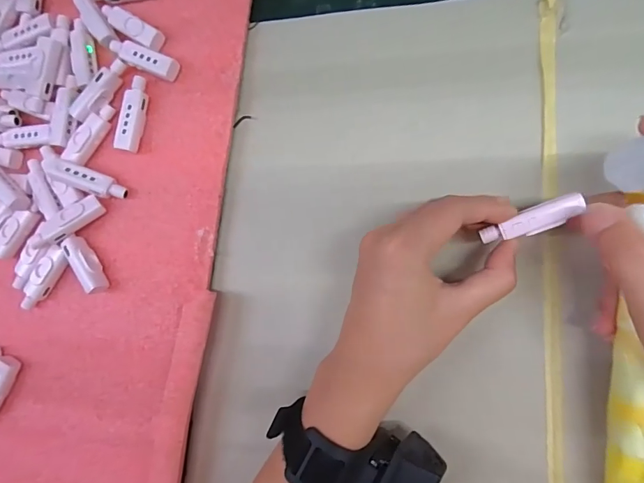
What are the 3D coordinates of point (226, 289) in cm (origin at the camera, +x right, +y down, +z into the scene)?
(-7.2, 3.6, 30.7)

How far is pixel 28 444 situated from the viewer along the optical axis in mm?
313

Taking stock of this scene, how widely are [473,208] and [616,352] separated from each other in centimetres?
11.2

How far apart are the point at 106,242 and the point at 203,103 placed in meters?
0.13

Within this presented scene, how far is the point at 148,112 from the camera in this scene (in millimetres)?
312

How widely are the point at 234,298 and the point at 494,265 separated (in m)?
0.18

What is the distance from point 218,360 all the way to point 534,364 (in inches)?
8.64

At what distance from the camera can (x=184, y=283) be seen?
0.30 meters

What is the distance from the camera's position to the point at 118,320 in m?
0.30

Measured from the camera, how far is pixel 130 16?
31.1 centimetres

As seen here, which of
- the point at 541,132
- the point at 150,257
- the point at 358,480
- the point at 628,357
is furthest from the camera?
the point at 150,257

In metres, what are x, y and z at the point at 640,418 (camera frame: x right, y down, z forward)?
(0.170, 0.094, 0.216)

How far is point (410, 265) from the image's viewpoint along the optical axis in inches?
8.31

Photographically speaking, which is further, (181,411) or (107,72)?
(107,72)

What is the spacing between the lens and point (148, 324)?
0.975 ft

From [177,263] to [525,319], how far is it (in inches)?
9.65

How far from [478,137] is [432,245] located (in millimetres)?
116

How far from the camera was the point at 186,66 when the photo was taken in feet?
1.02

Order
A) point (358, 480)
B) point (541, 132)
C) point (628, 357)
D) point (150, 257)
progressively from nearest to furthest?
point (628, 357) → point (358, 480) → point (541, 132) → point (150, 257)

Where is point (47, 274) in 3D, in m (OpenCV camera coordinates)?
(-0.210, 0.025, 0.311)

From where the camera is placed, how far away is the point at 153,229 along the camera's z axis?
1.003 ft

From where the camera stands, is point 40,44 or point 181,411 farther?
point 40,44

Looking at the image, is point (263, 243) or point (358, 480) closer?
point (358, 480)
